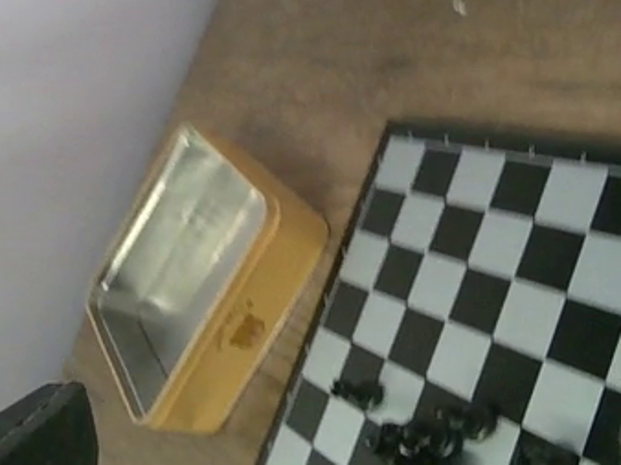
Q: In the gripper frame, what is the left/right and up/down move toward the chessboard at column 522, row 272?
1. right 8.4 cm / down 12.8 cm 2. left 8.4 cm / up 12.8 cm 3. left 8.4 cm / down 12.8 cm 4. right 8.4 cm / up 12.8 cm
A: 1
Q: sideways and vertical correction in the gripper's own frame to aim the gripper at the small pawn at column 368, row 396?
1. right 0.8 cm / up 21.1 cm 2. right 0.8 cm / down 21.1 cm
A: 2
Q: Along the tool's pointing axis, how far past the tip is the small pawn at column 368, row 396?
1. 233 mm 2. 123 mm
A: 1
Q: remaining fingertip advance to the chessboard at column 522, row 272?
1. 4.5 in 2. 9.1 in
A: 2
